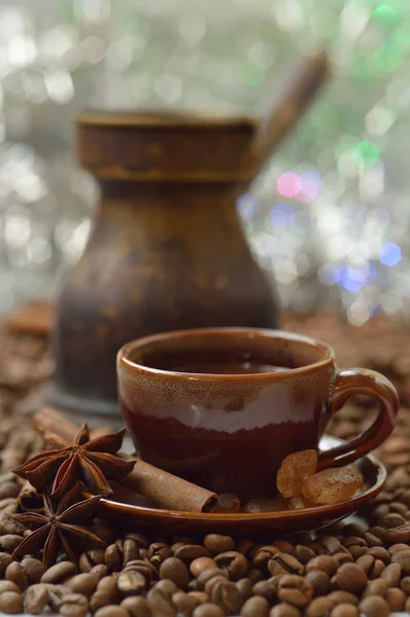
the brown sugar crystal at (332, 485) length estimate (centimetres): 2.0
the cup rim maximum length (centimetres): 7.4
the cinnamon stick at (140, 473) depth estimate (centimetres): 46.5
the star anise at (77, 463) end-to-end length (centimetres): 4.0
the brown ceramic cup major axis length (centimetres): 9.2
